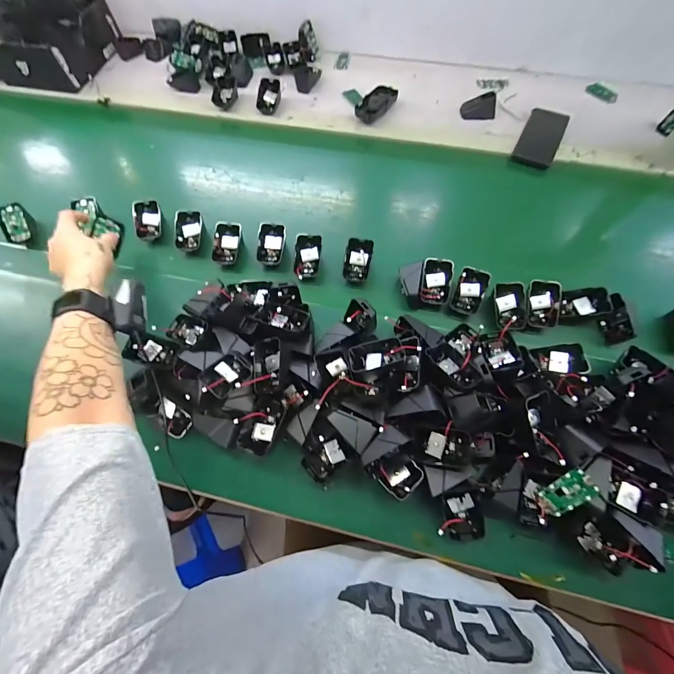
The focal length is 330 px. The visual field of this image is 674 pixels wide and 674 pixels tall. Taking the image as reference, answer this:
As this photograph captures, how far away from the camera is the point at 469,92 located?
0.74 m

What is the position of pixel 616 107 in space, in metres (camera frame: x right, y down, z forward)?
(0.612, -0.503, 0.716)

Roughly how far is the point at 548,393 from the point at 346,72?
83.5cm

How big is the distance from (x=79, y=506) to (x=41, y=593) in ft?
0.16

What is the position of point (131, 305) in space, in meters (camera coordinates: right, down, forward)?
(-0.242, -0.037, 0.385)

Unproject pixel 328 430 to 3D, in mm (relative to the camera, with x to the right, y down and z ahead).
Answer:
(-10, 119, 416)

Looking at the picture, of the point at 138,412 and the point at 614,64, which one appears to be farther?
the point at 614,64

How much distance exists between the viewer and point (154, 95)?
747 mm

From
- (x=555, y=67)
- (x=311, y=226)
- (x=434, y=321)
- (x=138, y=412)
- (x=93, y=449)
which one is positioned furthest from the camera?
(x=555, y=67)

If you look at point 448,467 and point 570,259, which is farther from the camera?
point 570,259

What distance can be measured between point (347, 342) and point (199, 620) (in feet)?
1.11

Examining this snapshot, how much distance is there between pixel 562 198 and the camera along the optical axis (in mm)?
748

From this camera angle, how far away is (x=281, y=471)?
0.44 m

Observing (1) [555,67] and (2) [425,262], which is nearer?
(2) [425,262]

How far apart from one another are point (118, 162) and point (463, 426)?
55.99 inches

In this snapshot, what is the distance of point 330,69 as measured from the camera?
78.6 cm

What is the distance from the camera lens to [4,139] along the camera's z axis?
106.3cm

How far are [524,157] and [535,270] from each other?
0.34 m

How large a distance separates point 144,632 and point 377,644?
0.14m

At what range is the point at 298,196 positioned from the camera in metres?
0.62

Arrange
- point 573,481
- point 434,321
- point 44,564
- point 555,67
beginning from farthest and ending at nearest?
1. point 555,67
2. point 434,321
3. point 573,481
4. point 44,564

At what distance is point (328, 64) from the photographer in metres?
0.79

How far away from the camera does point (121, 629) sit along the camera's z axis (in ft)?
0.54
